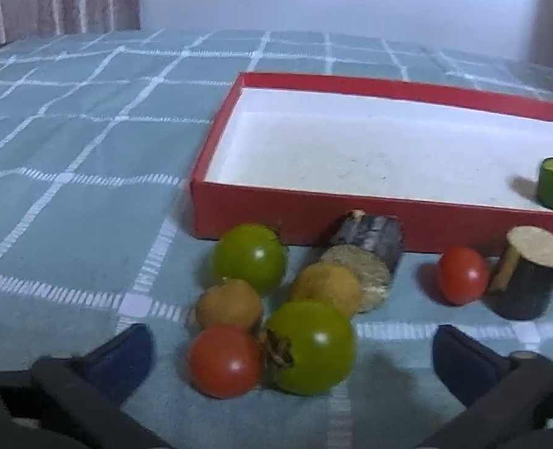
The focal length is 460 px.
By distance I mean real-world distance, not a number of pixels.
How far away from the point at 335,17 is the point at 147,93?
84.3 centimetres

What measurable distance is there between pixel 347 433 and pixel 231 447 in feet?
0.131

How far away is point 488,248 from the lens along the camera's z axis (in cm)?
22.8

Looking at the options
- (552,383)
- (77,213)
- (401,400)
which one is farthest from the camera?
(77,213)

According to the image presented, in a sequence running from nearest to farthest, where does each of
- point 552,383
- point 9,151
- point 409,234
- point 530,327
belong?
point 552,383 < point 530,327 < point 409,234 < point 9,151

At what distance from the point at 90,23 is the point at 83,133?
1069 millimetres

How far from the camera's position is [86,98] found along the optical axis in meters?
0.411

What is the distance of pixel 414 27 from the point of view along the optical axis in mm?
1045

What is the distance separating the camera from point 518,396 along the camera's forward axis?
0.245 ft

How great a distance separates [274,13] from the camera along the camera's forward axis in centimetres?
114.8

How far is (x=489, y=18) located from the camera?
0.958 meters

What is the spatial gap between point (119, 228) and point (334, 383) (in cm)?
14.8

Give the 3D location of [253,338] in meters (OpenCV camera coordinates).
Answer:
(-0.009, 0.041, 0.162)

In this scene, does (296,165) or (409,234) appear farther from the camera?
(296,165)

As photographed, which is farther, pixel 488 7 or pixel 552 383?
pixel 488 7

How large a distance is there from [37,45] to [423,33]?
34.99 inches

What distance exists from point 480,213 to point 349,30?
1.026 m

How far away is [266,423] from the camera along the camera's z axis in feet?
0.484

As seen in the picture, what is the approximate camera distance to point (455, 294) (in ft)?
0.649

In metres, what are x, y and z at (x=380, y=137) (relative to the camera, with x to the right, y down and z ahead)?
(0.080, -0.068, 0.343)

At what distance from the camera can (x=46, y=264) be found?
21.2cm

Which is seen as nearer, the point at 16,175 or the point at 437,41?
the point at 16,175

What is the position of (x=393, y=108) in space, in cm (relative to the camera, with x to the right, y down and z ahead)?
(10.0, -9.9, 37.4)
